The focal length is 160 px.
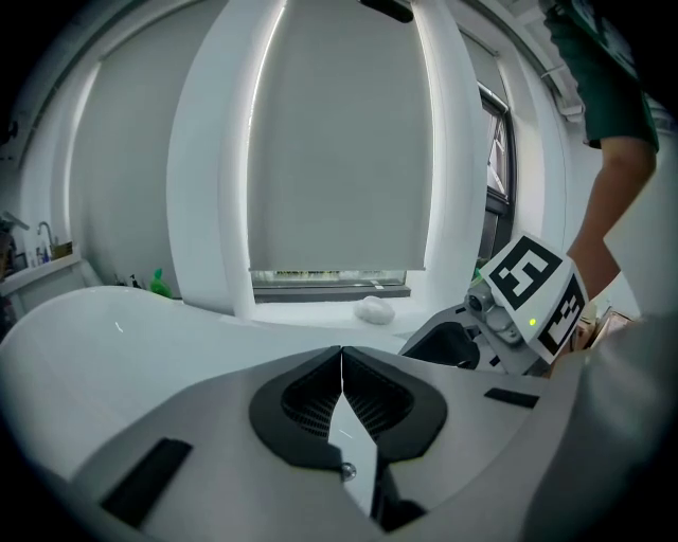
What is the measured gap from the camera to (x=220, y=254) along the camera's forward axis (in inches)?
15.00

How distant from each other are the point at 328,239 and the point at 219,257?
353 millimetres

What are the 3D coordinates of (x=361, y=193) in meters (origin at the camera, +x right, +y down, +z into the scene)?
(0.078, -0.275, 0.531)

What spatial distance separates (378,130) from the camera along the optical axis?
18.38 inches

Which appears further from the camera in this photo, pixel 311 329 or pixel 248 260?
pixel 248 260

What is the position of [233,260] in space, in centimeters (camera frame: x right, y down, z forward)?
(-32.7, -3.0, 44.1)

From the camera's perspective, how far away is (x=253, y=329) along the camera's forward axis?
373mm

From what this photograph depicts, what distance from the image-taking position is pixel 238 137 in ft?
1.187

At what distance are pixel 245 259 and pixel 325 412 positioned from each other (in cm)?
56.8

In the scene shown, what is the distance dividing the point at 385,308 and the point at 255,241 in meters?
0.542

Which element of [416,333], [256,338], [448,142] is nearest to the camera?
[416,333]

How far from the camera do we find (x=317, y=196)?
1.688 feet

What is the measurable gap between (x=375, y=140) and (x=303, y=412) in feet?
2.295

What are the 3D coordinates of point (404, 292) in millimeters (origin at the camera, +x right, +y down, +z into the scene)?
(338, 116, 799)

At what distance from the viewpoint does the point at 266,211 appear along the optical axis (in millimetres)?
504

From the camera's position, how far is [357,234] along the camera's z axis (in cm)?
57.3

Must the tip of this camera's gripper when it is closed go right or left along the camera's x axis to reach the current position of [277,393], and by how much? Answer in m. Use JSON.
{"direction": "left", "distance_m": 0.033}

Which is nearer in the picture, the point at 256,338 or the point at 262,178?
the point at 256,338

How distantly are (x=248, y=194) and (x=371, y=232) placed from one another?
46.0 cm

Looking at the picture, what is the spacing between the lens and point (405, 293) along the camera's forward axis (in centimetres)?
80.1

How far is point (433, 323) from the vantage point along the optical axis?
0.171 m

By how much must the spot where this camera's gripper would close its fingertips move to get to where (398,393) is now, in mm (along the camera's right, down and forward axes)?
(17, -1, -54)

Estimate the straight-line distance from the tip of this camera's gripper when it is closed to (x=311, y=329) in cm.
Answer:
32.6

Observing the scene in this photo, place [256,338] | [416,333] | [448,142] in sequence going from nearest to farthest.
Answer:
[416,333], [256,338], [448,142]

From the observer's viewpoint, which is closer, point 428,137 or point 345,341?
point 345,341

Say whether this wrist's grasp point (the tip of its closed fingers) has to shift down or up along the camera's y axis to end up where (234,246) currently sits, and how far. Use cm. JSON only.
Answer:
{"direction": "up", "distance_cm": 13.0}

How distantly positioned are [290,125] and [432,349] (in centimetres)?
70.6
